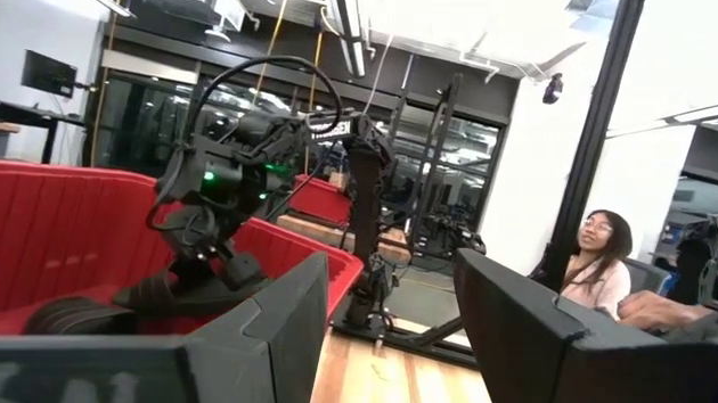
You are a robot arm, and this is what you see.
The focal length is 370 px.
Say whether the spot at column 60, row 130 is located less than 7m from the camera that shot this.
yep
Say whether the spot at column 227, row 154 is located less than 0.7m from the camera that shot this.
yep
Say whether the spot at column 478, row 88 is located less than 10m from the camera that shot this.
yep
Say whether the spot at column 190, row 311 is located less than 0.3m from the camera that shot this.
nope
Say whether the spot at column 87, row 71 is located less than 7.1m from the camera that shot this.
yep
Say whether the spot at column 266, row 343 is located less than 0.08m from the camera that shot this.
yep
